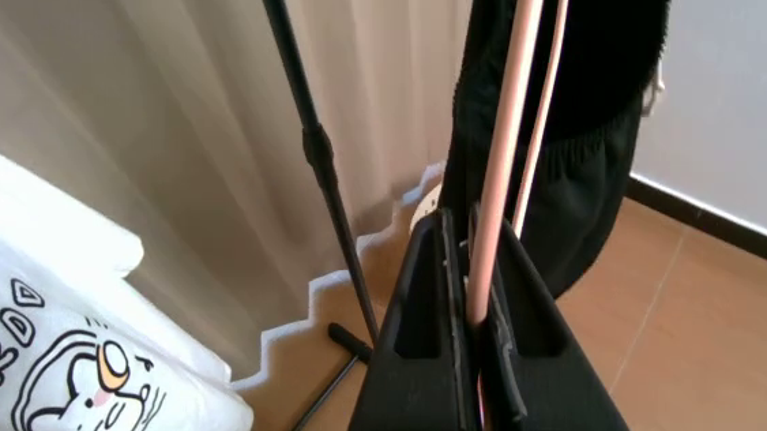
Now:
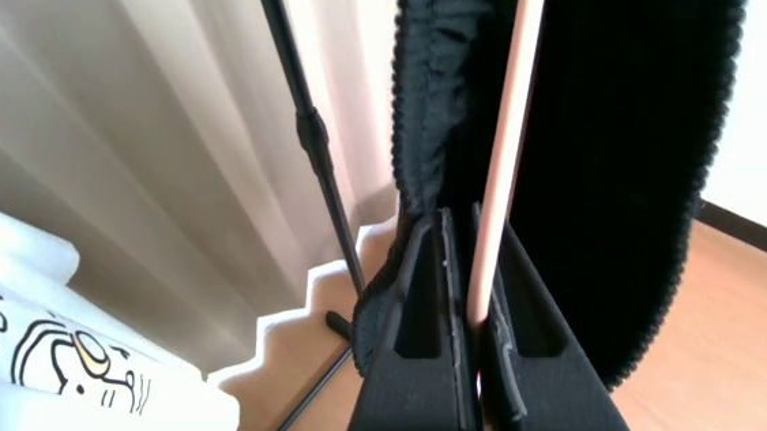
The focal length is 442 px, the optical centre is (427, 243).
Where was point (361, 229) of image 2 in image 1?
[360, 239]
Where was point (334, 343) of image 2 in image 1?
[336, 355]
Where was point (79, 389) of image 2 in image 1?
[88, 403]
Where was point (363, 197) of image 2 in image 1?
[361, 206]
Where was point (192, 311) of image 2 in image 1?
[196, 324]
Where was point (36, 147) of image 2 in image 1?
[46, 166]
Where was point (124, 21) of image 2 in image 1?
[133, 42]
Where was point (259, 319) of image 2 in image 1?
[262, 332]
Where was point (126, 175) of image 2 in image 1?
[132, 191]
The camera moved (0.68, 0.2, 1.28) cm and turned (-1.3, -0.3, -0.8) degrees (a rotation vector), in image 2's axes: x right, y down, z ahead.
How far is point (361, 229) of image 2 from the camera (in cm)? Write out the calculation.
Same point in image 1: (360, 239)
Lens distortion: small
With the camera's turn undone = (360, 239) rotated by (1.3, 0.3, 0.8) degrees = (362, 228)
Shift in x = 362 - 361 = 1 px, too small to triangulate
Depth by eye: about 124.3 cm
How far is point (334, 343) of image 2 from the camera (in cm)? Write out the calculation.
Same point in image 1: (336, 355)
Lens distortion: small
With the camera's turn undone = (336, 355) rotated by (1.3, 0.3, 0.8) degrees = (337, 343)
Shift in x = 337 - 334 = 3 px, too small to triangulate
Depth by eye: about 124.4 cm
